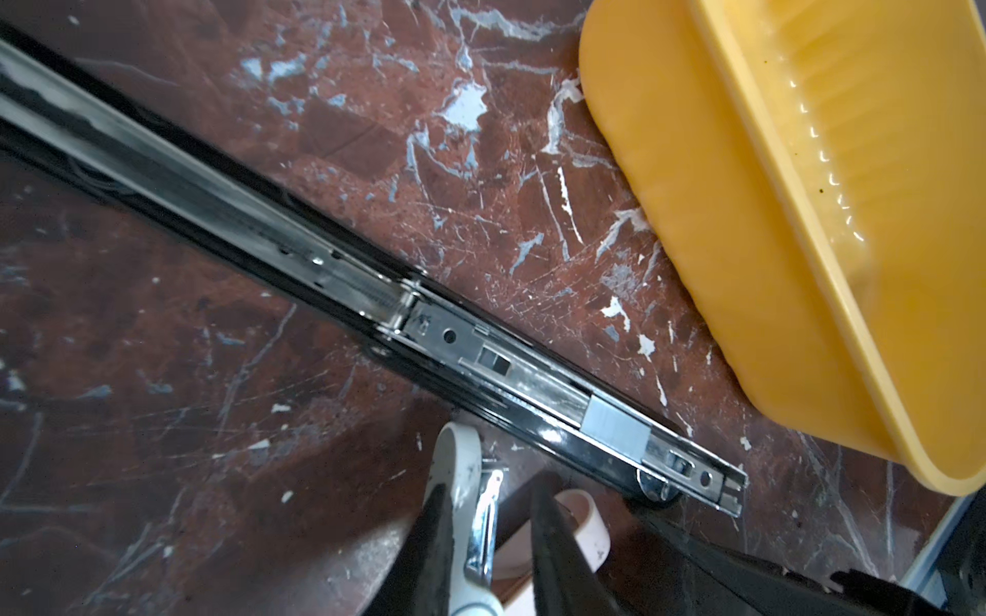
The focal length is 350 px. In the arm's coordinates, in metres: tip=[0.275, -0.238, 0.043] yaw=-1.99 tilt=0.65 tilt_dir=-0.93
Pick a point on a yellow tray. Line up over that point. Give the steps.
Yellow tray: at (792, 122)
Where the gripper would land: (476, 490)
Gap right in the image: about 0.200 m
Gap up in the image: about 0.159 m
Image right, in the arm's axes = (cos(yaw), sin(yaw)) = (cos(-1.99), sin(-1.99)) = (-0.407, -0.913)
Image up, in the arm's axes = (-sin(yaw), cos(yaw)) = (0.913, -0.407)
Move = gap right * image right + gap up * image up = 0.200 * (-0.407, -0.913) + 0.159 * (0.913, -0.407) = (0.064, -0.247) m
Target = tip + move = (0.275, -0.238) + (0.064, -0.247) = (0.339, -0.485) m
Distance to move = sqrt(0.064^2 + (-0.247)^2) = 0.255 m
Lined up to begin with (within 0.02 m)? 0.255 >= 0.02, so no
